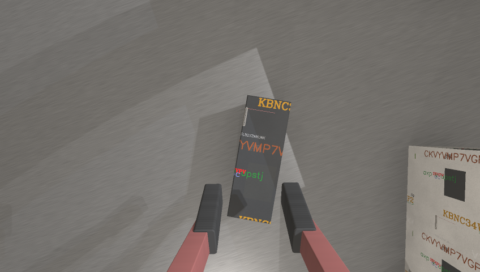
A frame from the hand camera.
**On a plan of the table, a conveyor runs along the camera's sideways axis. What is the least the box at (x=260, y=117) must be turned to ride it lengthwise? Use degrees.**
80

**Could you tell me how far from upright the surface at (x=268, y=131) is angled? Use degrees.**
90

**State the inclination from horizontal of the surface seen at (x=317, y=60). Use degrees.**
0

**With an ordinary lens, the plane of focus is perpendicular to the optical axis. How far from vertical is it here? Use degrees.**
88

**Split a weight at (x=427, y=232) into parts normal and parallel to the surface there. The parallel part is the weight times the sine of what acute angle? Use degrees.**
90

